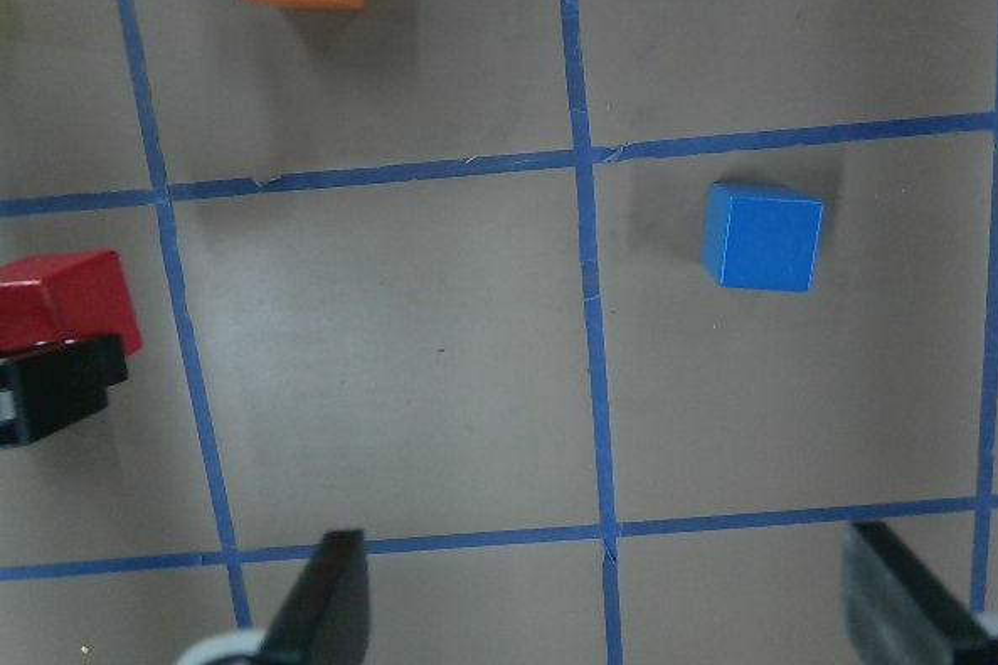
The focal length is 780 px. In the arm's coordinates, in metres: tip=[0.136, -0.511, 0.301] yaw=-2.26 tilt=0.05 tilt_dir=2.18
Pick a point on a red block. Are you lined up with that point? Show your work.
Red block: pixel (69, 295)
Going straight down, the gripper lands at: (570, 275)
Error right in the picture ≈ -0.228 m
Error up in the picture ≈ 0.016 m (measured parallel to the ground, though from here the point appears below the landing spot)
Picture right, in the arm's axes = (cos(yaw), sin(yaw)) = (cos(-2.26), sin(-2.26)) = (-0.636, -0.772)
Picture up, in the arm's axes = (-sin(yaw), cos(yaw)) = (0.772, -0.636)
Move = error right × picture right + error up × picture up = -0.228 × (-0.636, -0.772) + 0.016 × (0.772, -0.636) = (0.157, 0.166) m
Target = tip + move = (0.136, -0.511) + (0.157, 0.166) = (0.293, -0.345) m
Distance to move = √(0.157² + 0.166²) = 0.228 m
Lined up (within 0.02 m)? 0.228 ≥ 0.02, so no
